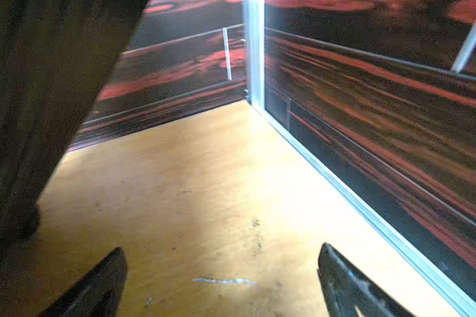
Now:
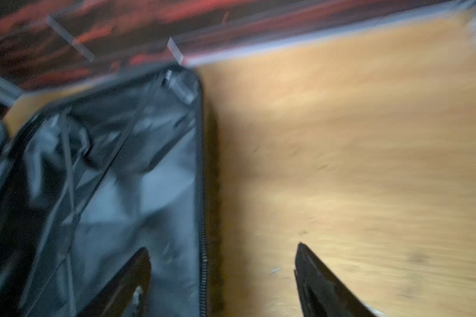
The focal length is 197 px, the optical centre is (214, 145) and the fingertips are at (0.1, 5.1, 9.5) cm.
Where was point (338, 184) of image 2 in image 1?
[197, 198]
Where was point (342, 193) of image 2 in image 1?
[202, 202]
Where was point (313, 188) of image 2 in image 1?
[177, 211]
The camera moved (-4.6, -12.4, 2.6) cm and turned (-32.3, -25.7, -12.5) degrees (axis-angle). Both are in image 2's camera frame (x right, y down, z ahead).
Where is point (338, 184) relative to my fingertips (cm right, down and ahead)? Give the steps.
In image 1: (197, 198)
Lens distortion: small
With the camera's turn undone = (197, 198) rotated by (32.3, 25.7, 12.5) degrees = (292, 88)
Parallax in y = 88 − 184 = -96 px
Pixels from centre = 88 − 145 = -57 px
Depth = (focal length × move down − pixels from centre × move ahead) / parallax = (197 × (-12.4) − (-57) × 2.6) / (-96) = (-2442.8 − (-148.2)) / (-96) = -2294.6 / (-96) = 23.9 cm
Right of the camera ≈ 15.1 cm
Down from the camera ≈ 4.4 cm
From the fingertips = (right, down, depth) − fingertips = (15.1, 4.4, 23.9) − (0.1, 5.1, 9.5) = (15.0, -0.7, 14.4) cm
Between the fingers? no
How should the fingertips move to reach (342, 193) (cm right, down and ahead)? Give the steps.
In image 1: (202, 202)
Lens distortion: small
With the camera's turn undone = (202, 202) rotated by (32.3, 25.7, 12.5) degrees = (296, 93)
Parallax in y = 93 − 193 = -100 px
Pixels from centre = 93 − 145 = -52 px
Depth = (focal length × move down − pixels from centre × move ahead) / parallax = (197 × (-12.4) − (-52) × 2.6) / (-100) = (-2442.8 − (-135.2)) / (-100) = -2307.6 / (-100) = 23.1 cm
Right of the camera ≈ 15.2 cm
Down from the camera ≈ 5.2 cm
From the fingertips = (right, down, depth) − fingertips = (15.2, 5.2, 23.1) − (0.1, 5.1, 9.5) = (15.1, 0.1, 13.6) cm
Between the fingers? no
